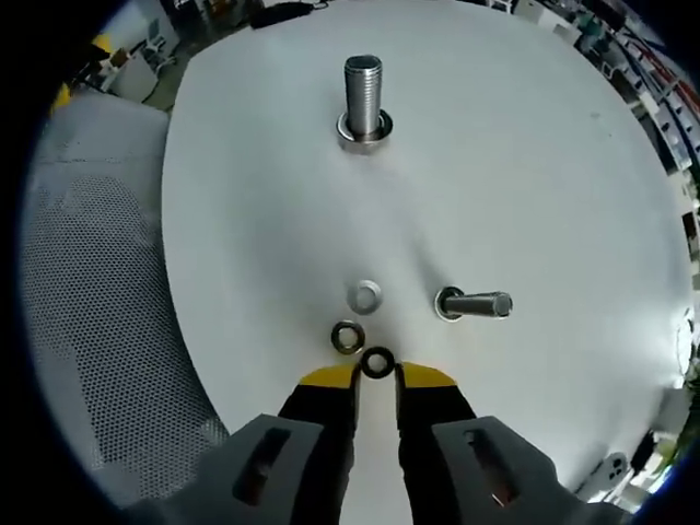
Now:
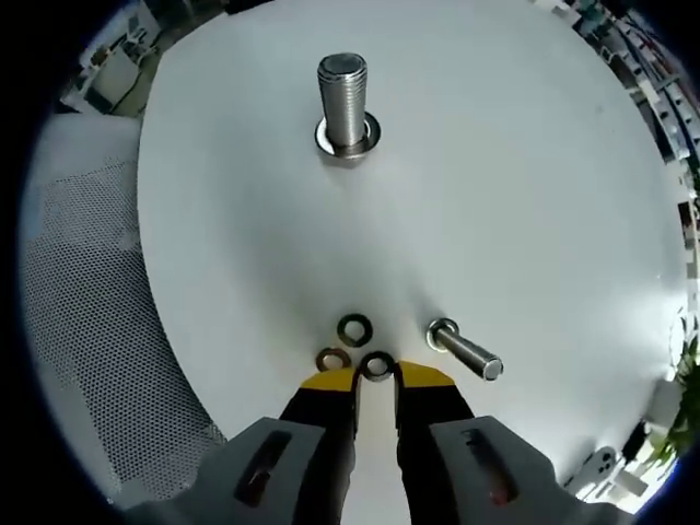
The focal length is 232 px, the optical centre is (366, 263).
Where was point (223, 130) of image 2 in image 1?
[252, 122]
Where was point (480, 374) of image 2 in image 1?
[490, 314]
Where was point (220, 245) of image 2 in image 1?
[242, 218]
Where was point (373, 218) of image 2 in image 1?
[386, 197]
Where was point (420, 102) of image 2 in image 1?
[428, 105]
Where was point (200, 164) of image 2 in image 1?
[229, 150]
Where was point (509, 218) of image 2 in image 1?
[510, 204]
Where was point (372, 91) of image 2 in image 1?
[386, 95]
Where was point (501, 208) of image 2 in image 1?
[502, 195]
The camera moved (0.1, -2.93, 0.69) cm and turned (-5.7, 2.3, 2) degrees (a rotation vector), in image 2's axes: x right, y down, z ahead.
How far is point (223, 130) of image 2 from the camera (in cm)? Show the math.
In image 1: (252, 122)
Lens distortion: too large to triangulate
Depth by eye ≈ 12.8 cm
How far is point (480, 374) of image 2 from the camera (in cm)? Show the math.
In image 1: (490, 314)
Lens distortion: too large to triangulate
Depth by eye ≈ 6.6 cm
